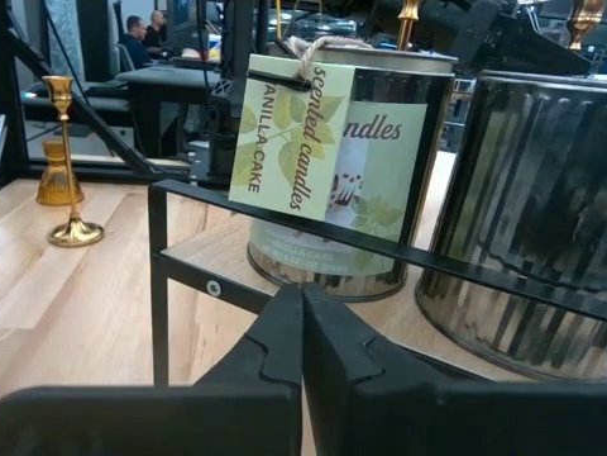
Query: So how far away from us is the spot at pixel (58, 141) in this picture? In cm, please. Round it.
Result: 57 cm
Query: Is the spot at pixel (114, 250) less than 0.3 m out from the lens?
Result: no
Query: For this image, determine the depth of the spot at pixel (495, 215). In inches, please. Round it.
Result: 6 in
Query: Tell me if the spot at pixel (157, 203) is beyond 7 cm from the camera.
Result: yes
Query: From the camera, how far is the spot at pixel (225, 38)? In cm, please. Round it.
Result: 65 cm
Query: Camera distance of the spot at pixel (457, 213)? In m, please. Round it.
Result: 0.15 m
